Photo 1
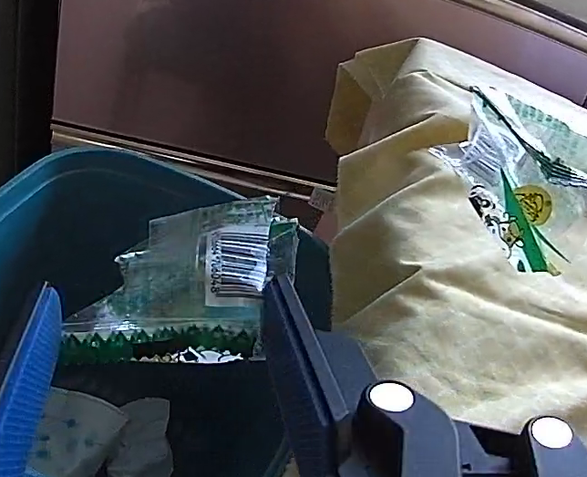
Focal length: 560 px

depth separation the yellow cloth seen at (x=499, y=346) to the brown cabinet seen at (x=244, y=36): 16.3 inches
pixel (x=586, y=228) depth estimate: 12.3 inches
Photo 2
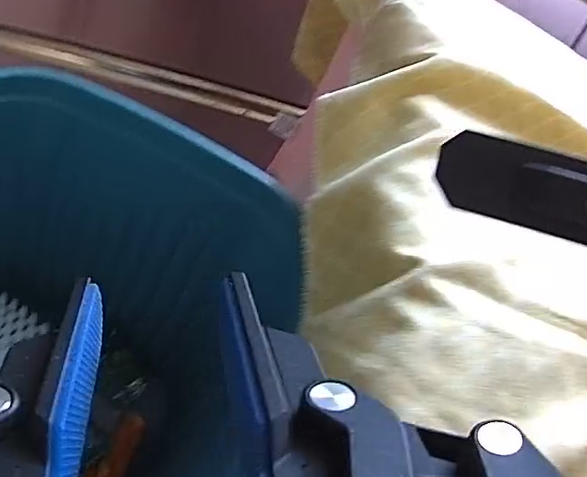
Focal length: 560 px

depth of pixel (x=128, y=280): 11.6 inches
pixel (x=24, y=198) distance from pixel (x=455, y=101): 8.8 inches
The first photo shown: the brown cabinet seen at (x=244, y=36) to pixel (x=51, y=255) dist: 16.1 inches
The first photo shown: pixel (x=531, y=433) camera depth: 3.2 inches
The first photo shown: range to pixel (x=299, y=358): 3.8 inches
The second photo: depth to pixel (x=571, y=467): 6.2 inches
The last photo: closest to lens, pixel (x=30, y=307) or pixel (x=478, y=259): pixel (x=478, y=259)
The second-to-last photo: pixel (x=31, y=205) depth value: 11.2 inches
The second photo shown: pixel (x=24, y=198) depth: 10.4 inches
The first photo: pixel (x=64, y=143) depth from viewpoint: 28.2 inches
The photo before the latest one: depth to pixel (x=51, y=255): 12.5 inches
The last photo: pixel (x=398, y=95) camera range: 10.1 inches
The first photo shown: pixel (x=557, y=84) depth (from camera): 27.0 inches
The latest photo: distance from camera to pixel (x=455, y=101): 10.4 inches
